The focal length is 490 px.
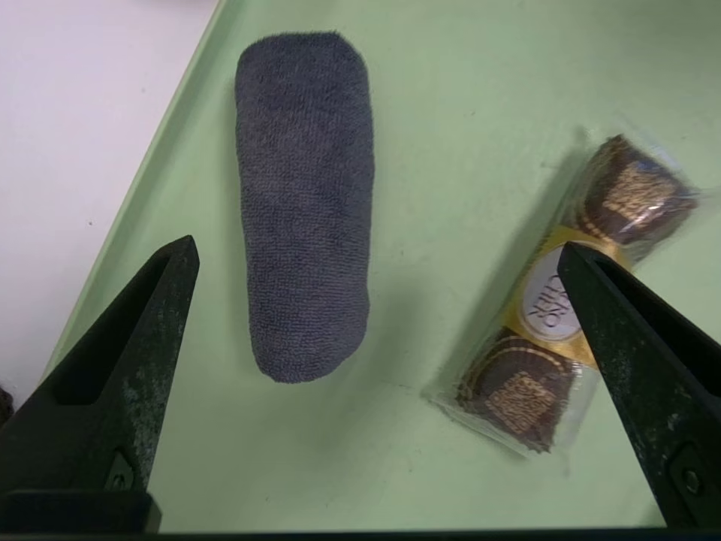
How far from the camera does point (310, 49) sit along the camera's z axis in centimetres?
16.9

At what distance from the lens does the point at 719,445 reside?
0.235ft

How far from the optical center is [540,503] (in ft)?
0.69

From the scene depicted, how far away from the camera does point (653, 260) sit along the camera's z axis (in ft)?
0.66

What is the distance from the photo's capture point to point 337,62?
0.553ft

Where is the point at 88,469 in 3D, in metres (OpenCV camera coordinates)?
(-0.037, 0.027, 0.064)

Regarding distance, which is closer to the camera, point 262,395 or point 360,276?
point 360,276

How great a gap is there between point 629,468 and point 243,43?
248 mm

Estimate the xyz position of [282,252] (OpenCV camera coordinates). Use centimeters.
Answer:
(-2.7, -0.6, 16.8)

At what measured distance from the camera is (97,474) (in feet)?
0.22

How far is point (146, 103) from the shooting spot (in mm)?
221

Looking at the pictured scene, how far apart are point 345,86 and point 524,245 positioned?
9.9 centimetres

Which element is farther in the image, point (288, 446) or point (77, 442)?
point (288, 446)

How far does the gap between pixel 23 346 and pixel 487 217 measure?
0.746 ft

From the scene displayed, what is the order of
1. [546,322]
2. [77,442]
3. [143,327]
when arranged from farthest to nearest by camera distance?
1. [546,322]
2. [143,327]
3. [77,442]

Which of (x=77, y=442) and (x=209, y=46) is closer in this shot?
(x=77, y=442)

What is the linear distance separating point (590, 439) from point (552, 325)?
7.0 cm

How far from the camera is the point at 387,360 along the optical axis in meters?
0.21

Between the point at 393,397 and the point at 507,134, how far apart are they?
0.402 ft

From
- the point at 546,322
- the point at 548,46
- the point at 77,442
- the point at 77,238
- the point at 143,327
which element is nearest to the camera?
the point at 77,442

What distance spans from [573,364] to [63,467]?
161 millimetres

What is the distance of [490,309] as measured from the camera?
0.683 feet

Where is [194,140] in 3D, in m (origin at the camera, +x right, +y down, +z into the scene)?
(-0.075, -0.059, 0.217)
